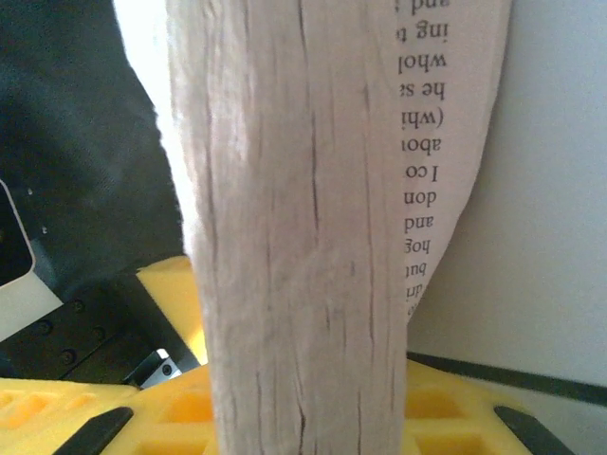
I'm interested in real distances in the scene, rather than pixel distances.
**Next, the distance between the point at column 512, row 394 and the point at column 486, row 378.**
0.006 m.

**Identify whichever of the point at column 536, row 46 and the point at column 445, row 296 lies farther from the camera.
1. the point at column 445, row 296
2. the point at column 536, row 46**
1. the point at column 445, row 296

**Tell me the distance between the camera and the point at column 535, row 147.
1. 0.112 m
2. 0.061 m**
2. 0.061 m

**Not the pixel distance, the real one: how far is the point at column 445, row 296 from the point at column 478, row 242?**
0.017 m.

